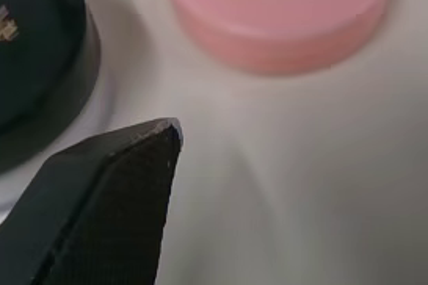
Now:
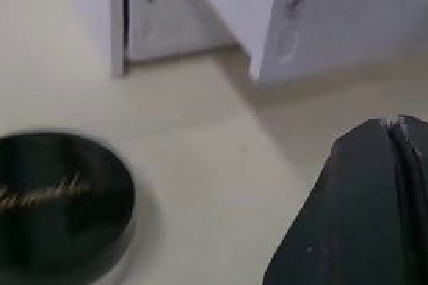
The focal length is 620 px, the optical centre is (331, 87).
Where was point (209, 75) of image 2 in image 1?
out of view
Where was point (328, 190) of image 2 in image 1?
on the gripper
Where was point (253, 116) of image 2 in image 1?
out of view
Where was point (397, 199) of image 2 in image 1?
on the gripper
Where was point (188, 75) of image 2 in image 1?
out of view
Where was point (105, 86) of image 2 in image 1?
out of view
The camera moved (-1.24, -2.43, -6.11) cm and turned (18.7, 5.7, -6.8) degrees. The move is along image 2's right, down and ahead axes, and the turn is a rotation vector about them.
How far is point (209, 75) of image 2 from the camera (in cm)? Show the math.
Same point in image 1: out of view, so can't triangulate
Depth by eye ≈ 27.9 cm
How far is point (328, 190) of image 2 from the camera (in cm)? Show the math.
Same point in image 1: it moves with the camera, so can't triangulate
Depth by eye ≈ 7.3 cm
